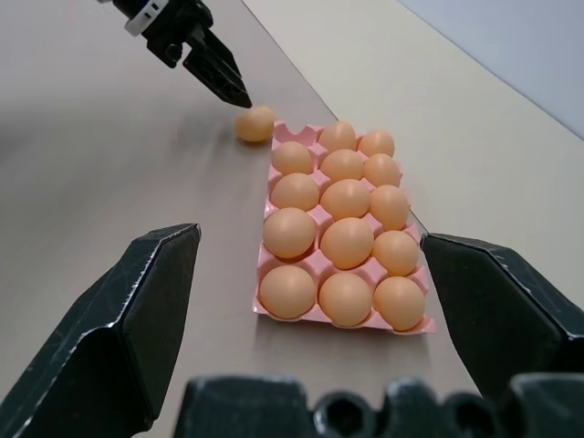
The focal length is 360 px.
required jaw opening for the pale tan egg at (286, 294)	0.04 m.
